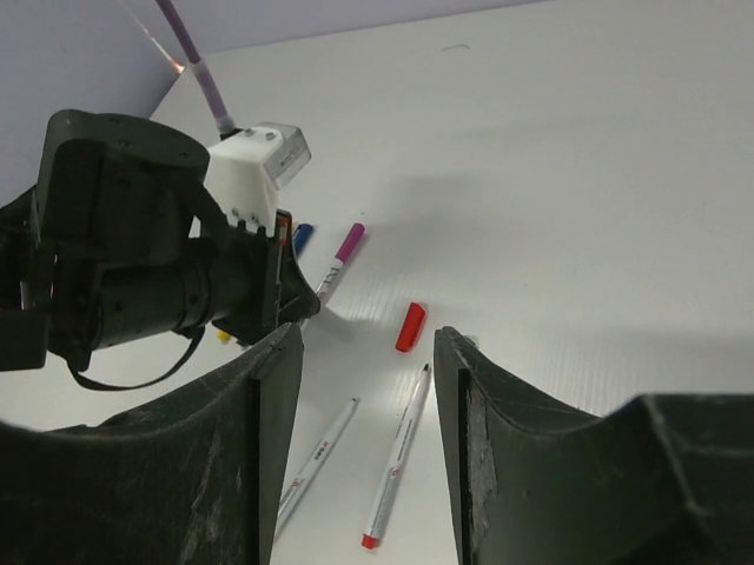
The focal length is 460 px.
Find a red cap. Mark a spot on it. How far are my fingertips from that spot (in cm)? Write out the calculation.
Where the fingertips would meet: pixel (376, 331), depth ≈ 14.9 cm
Red cap: pixel (417, 312), depth ≈ 38.6 cm
Ahead = object depth - fingertip depth = 38.6 - 14.9 = 23.7 cm
Right of the fingertips ≈ 2.9 cm
Down from the fingertips ≈ 1.1 cm
Total distance = sqrt(ahead^2 + right^2 + down^2) = sqrt(23.7^2 + 2.9^2 + 1.1^2) = 23.9 cm
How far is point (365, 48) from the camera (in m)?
0.621
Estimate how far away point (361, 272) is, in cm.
43.7
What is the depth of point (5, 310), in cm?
20.8
